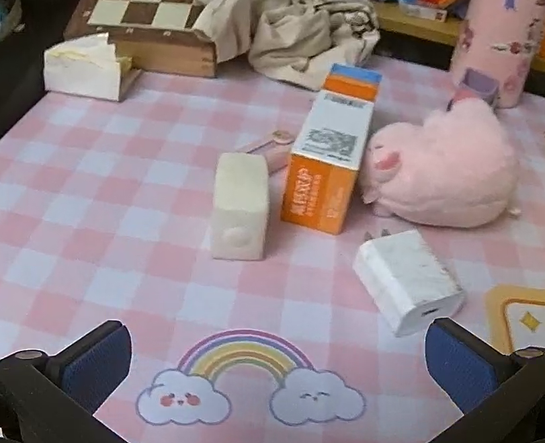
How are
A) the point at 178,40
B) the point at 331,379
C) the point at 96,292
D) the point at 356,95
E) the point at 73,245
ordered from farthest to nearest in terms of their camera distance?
the point at 178,40 > the point at 356,95 > the point at 73,245 > the point at 96,292 > the point at 331,379

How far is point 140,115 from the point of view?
394 millimetres

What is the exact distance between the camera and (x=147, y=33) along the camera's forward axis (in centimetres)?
41.7

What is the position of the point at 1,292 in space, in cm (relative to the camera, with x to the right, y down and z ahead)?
(-15.0, 4.0, 24.8)

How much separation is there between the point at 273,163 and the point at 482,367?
0.859 ft

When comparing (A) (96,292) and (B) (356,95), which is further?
(B) (356,95)

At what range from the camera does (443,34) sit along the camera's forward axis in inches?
21.17

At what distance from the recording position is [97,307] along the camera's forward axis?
25.1 cm

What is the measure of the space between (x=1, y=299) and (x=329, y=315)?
0.591 ft

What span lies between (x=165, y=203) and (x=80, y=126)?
118 mm

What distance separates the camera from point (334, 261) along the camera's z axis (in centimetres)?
29.8

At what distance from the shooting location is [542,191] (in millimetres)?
383

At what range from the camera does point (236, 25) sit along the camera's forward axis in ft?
1.37

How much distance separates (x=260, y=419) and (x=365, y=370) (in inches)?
2.37

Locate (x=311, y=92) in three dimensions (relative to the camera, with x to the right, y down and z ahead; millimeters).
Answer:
(36, -120, 456)

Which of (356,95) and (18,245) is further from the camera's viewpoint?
(356,95)

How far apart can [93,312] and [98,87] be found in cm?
22.9

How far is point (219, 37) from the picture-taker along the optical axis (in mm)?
393

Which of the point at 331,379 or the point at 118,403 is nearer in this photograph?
the point at 118,403

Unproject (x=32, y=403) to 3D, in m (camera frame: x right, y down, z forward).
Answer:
(-0.041, 0.032, 0.076)

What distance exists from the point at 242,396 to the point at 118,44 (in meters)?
0.33

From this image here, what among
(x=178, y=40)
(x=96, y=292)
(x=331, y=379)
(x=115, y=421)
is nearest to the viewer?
(x=115, y=421)

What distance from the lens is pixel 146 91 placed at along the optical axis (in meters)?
0.42
